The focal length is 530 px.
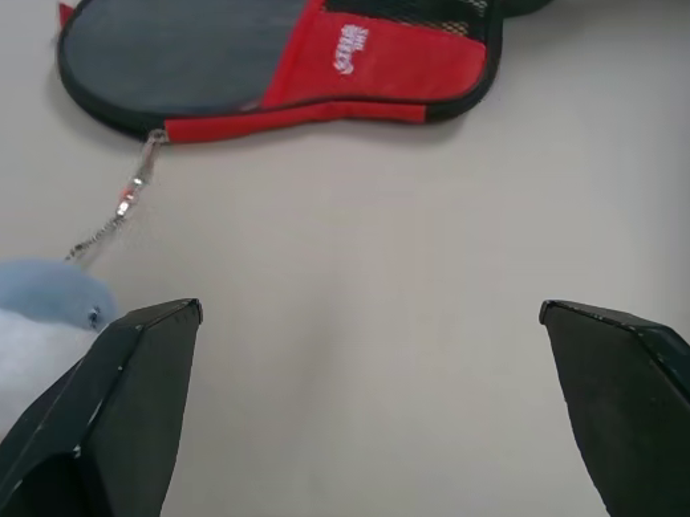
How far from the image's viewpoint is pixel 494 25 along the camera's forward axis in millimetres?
306

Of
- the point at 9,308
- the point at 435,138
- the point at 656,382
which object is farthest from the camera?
the point at 435,138

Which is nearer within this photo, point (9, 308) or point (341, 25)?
point (9, 308)

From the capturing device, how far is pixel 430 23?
1.007ft

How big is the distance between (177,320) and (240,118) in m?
0.211

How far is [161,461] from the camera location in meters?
0.076

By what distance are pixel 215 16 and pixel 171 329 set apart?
0.296 m

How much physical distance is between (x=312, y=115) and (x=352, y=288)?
106 millimetres

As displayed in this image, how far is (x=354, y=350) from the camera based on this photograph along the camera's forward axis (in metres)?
0.217

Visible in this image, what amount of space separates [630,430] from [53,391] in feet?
0.258

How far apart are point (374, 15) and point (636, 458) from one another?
0.299 meters

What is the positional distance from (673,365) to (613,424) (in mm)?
15

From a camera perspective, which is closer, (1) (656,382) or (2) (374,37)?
(1) (656,382)

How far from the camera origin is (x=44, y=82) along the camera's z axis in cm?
31.5

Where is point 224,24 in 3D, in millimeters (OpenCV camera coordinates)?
(-74, -144, 322)

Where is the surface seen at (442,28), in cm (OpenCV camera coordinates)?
(5.6, -13.2, 30.3)

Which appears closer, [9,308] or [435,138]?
[9,308]

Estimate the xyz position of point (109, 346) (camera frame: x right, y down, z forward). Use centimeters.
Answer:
(-3.2, 1.2, 7.1)

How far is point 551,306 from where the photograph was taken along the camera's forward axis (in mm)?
104

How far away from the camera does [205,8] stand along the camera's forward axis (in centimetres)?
33.1

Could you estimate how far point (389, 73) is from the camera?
0.950 feet

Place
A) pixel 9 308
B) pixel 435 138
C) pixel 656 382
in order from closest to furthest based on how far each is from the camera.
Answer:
pixel 656 382
pixel 9 308
pixel 435 138

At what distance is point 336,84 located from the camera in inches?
11.36
